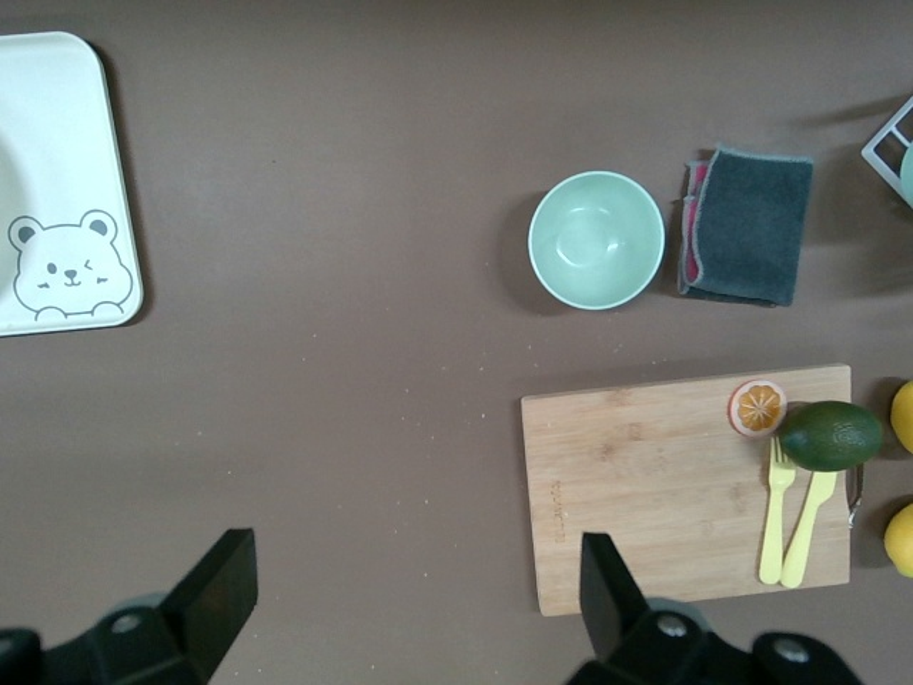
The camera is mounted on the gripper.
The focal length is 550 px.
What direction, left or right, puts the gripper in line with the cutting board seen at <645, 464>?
right

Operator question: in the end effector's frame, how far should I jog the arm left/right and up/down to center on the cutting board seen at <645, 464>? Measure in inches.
7.9 to the right / 4.2 down

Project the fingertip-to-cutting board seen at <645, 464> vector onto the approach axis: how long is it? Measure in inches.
15.0

